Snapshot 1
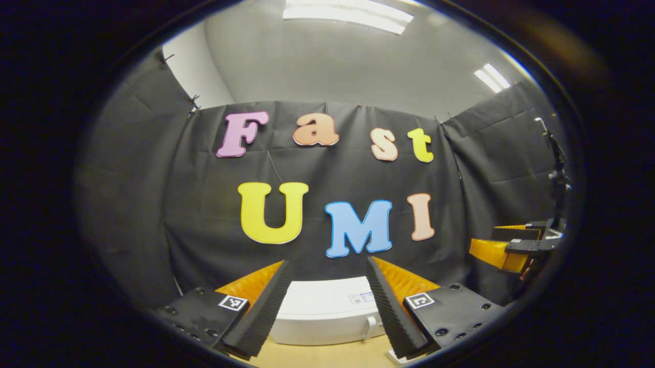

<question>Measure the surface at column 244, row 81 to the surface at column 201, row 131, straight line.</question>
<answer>1708 mm.</answer>
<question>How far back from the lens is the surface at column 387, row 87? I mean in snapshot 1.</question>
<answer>1872 mm.</answer>
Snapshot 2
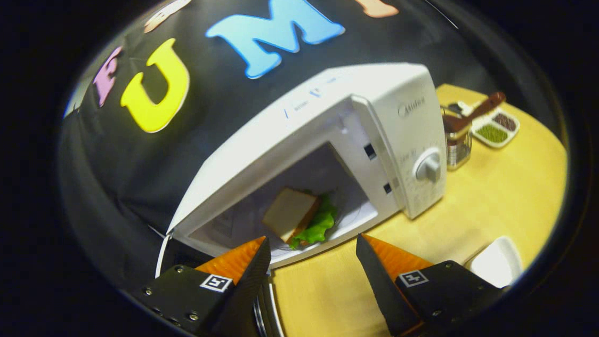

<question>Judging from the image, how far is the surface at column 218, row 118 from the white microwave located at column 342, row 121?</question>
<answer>393 mm.</answer>
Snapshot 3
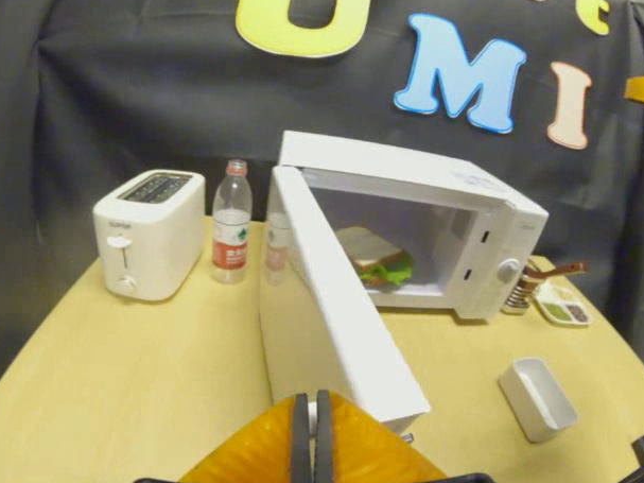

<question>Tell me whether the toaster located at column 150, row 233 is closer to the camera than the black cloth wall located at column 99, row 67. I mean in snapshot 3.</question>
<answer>Yes.</answer>
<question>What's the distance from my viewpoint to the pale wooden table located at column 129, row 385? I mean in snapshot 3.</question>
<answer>355 mm.</answer>
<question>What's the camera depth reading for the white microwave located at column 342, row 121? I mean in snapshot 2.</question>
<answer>138 mm.</answer>
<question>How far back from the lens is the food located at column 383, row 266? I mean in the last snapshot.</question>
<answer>610 mm.</answer>
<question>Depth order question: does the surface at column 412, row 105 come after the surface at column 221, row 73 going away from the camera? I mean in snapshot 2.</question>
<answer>No.</answer>
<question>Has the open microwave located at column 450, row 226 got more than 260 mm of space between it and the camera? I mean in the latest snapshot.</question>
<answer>Yes.</answer>
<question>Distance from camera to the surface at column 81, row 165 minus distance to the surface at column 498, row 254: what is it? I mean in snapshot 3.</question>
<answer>188 mm.</answer>
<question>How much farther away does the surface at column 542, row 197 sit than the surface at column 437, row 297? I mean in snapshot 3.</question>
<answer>296 mm.</answer>
